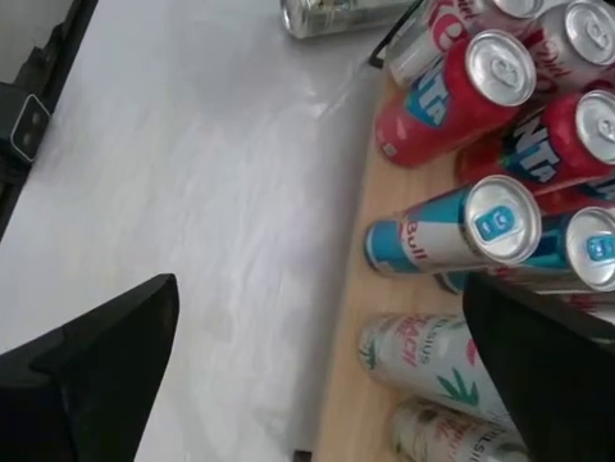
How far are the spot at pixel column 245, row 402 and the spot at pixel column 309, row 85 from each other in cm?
30.3 cm
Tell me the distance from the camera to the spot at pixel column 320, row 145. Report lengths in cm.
40.9 cm
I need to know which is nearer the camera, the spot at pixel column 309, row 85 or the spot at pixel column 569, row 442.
the spot at pixel column 569, row 442
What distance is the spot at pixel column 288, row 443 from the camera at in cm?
35.0 cm
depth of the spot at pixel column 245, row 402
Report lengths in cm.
34.5 cm
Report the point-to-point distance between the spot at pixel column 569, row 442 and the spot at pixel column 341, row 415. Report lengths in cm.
26.8 cm
